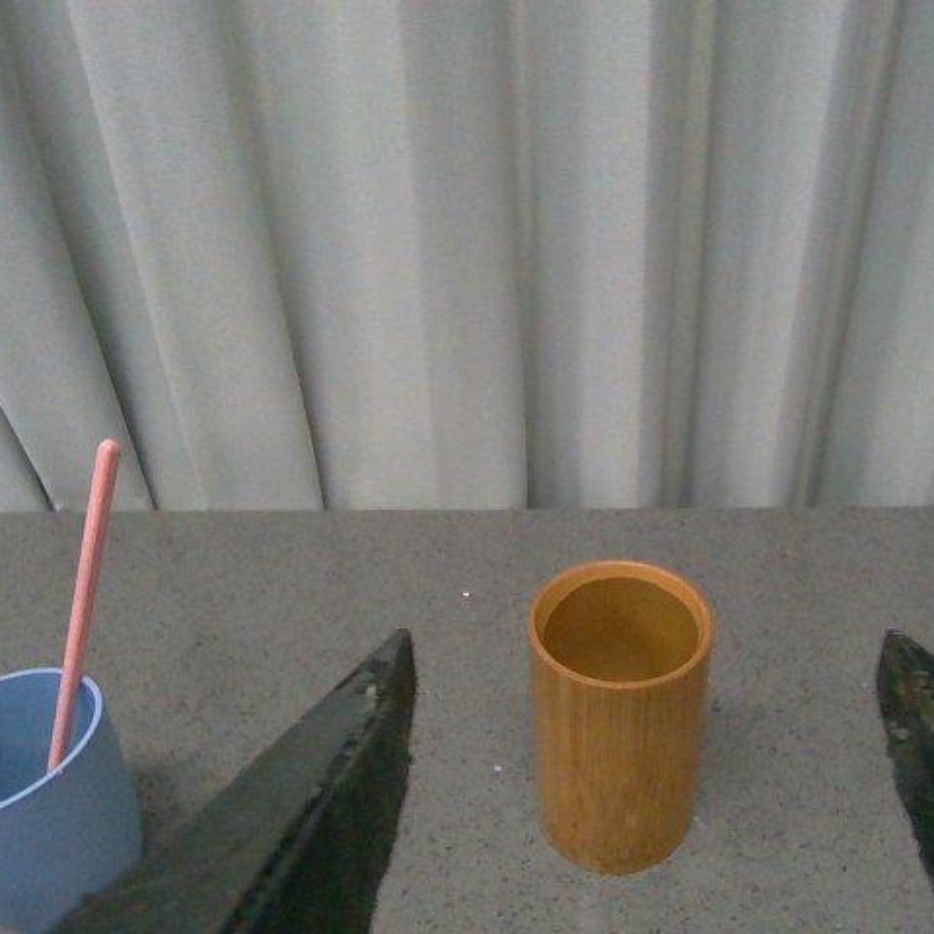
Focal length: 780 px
how much to nudge the hand left or right for the cup located at (35, 798)
(Unit: inches) Reply in plain English.
Answer: With respect to the gripper tips, the lateral displacement of the cup located at (35, 798) is 8.3 inches left.
in the cam frame, jaws up or down toward the cup located at (35, 798)
Reply in plain English.
Answer: In my own camera frame, to point at the cup located at (35, 798) I have to go down.
Question for the scene: gripper goes 2.3 inches ahead in its facing direction — is the holder located at (619, 713) still beyond it? Reply YES or NO.
Answer: YES
I'm the arm. In my wrist camera, how far is the holder located at (619, 713) above or below where I'm pointing, in inches? Reply in plain English.
Answer: In the wrist camera image, the vertical offset of the holder located at (619, 713) from the gripper's pointing line is 6.6 inches down.
tcp to the cup located at (35, 798) along the approach axis, how far
(Unit: inches) Reply in plain English.
Answer: The axial distance from the jaws to the cup located at (35, 798) is 4.5 inches.
